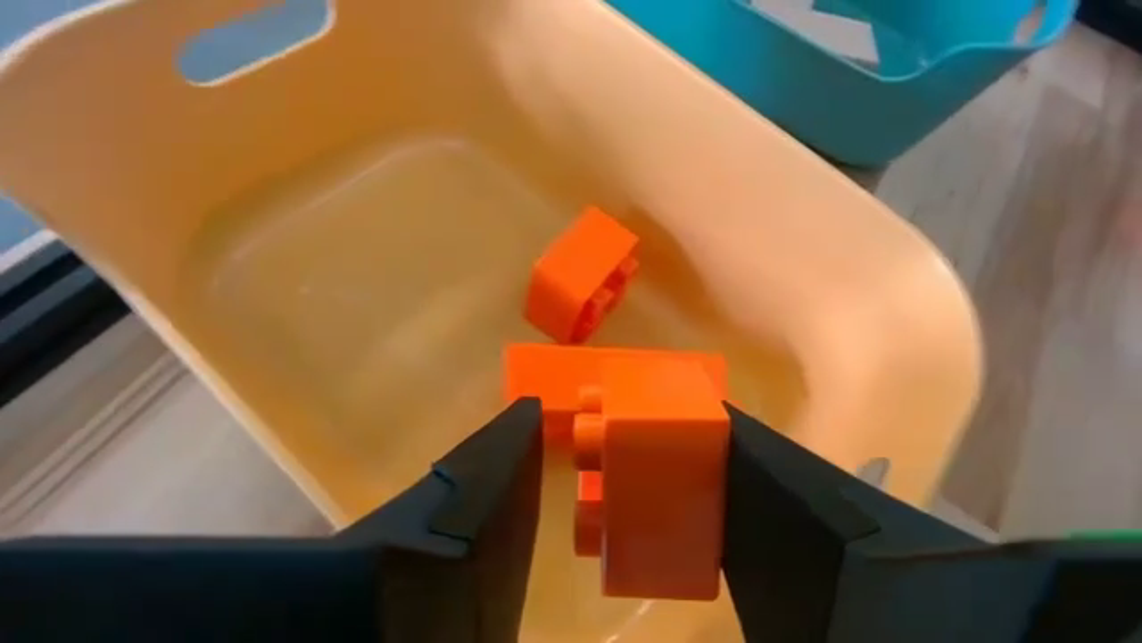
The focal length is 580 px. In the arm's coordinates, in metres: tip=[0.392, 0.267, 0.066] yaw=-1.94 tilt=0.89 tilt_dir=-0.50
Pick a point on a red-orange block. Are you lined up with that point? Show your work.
Red-orange block: at (657, 492)
Where the gripper would land if lowered straight down: (629, 428)
Error right in the image ≈ 0.000 m
Error up in the image ≈ -0.016 m
Image right, in the arm's axes = (cos(yaw), sin(yaw)) = (cos(-1.94), sin(-1.94)) = (-0.361, -0.933)
Image up, in the arm's axes = (-sin(yaw), cos(yaw)) = (0.933, -0.361)
Move = error right · image right + error up · image up = 0.000 · (-0.361, -0.933) + (-0.016) · (0.933, -0.361) = (-0.015, 0.006) m
Goal = tip + move = (0.392, 0.267) + (-0.015, 0.006) = (0.377, 0.273) m
Distance to move = √((-0.015)² + 0.006²) = 0.016 m
Lined up (within 0.02 m)? 0.016 < 0.02, so yes
